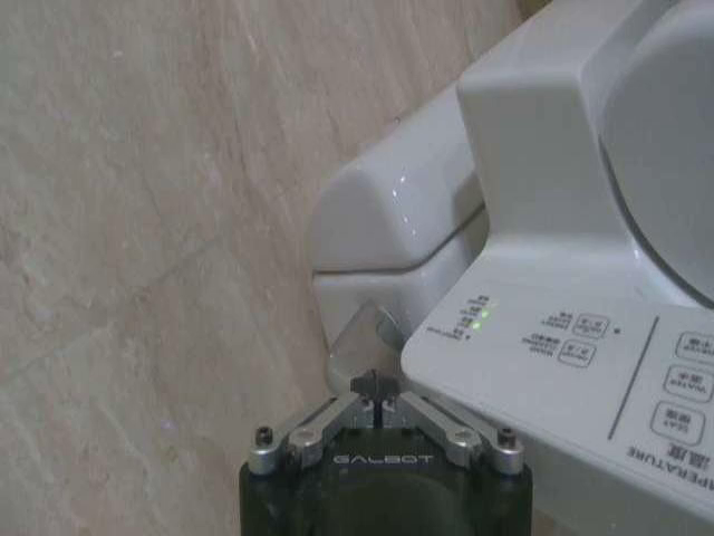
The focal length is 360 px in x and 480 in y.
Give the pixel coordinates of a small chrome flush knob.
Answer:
[376, 333]

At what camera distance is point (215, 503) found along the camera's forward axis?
18.18 inches

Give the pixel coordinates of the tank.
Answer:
(402, 211)

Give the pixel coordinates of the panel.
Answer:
[580,379]
